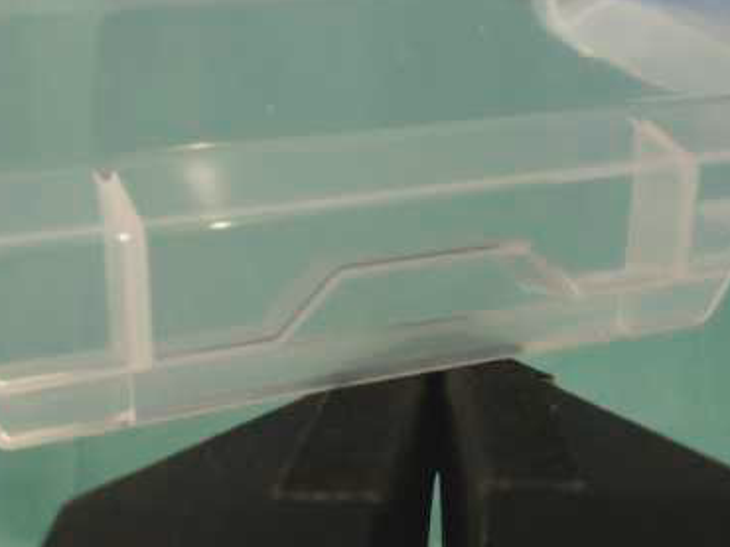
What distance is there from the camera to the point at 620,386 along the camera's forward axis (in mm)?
402

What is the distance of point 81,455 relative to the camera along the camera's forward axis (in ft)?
1.24

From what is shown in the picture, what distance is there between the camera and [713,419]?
0.41 m

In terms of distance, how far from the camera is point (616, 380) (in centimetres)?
40.1

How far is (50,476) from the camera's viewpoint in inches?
14.90
